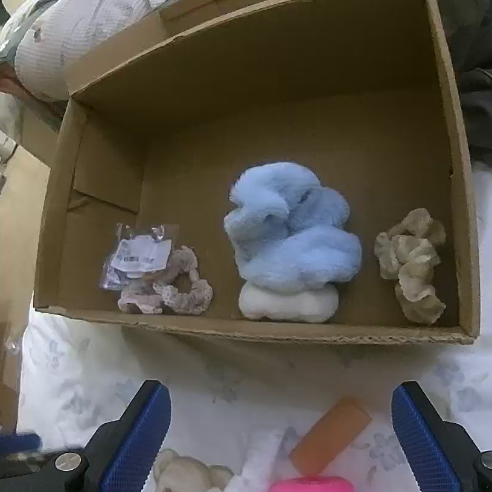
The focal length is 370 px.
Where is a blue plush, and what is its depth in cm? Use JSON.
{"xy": [288, 239], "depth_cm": 21.2}
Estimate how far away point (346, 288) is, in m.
0.24
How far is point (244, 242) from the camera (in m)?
0.22
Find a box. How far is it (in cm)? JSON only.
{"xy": [318, 61], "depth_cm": 21.9}
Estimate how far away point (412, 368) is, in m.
0.20
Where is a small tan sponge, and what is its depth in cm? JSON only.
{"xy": [345, 419], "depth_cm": 21.1}
